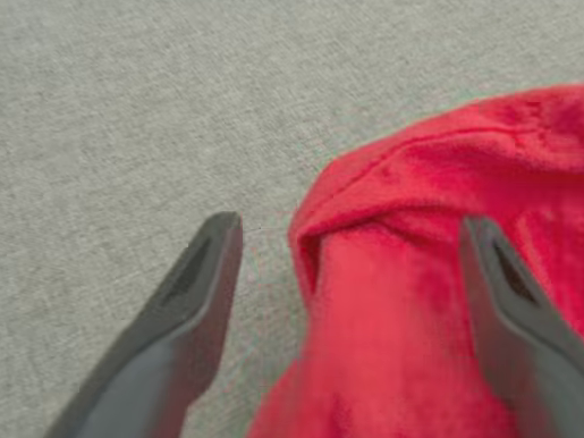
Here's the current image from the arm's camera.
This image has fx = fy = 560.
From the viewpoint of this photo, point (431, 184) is 4 inches away.
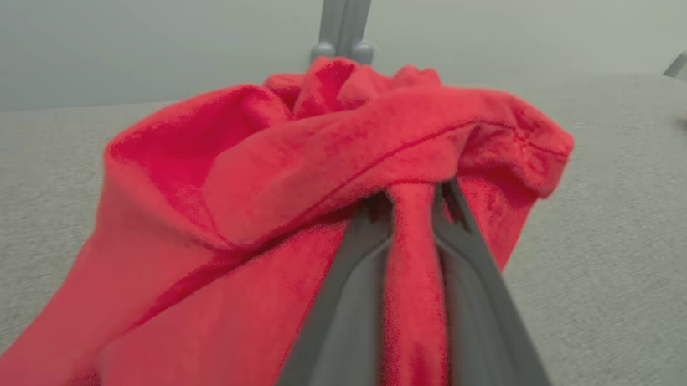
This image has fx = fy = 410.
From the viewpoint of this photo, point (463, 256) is 3 inches away.
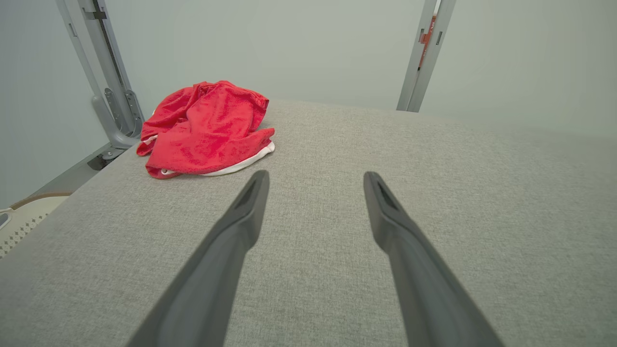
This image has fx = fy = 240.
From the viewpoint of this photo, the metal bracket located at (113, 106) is 33 inches away.
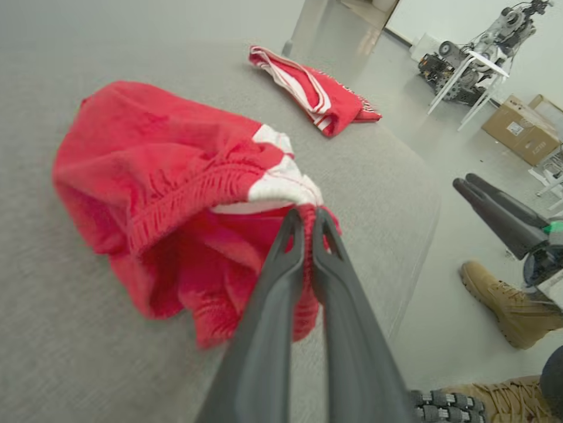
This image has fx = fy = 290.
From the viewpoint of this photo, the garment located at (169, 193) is 5 inches away.
